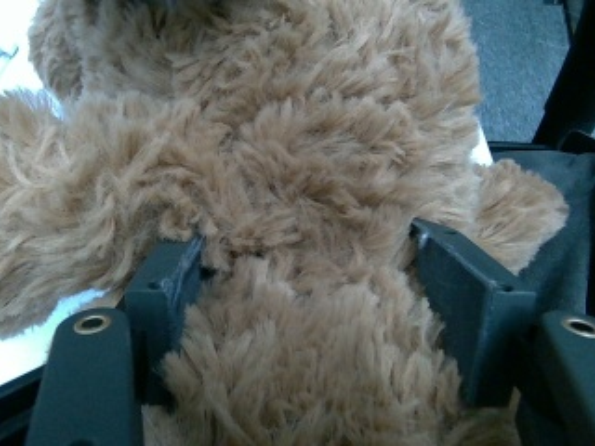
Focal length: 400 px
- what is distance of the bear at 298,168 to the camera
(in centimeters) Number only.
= 9.4
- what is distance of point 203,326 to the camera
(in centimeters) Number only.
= 8.1
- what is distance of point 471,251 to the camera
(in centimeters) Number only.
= 8.4
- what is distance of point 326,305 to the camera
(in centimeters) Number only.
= 8.5
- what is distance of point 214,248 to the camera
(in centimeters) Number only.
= 9.0
